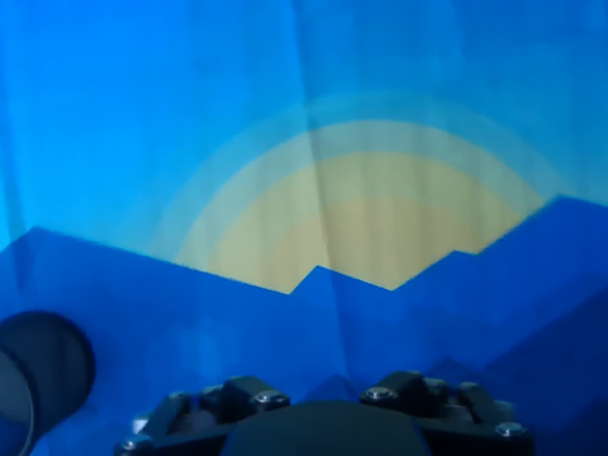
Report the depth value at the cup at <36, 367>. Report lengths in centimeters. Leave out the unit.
35.9
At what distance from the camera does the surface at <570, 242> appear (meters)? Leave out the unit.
0.422
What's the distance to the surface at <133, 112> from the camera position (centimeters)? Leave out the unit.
42.2
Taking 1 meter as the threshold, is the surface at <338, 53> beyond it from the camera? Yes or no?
no
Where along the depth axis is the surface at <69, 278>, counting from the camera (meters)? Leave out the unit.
0.423
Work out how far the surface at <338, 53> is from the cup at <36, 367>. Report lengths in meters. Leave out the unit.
0.290
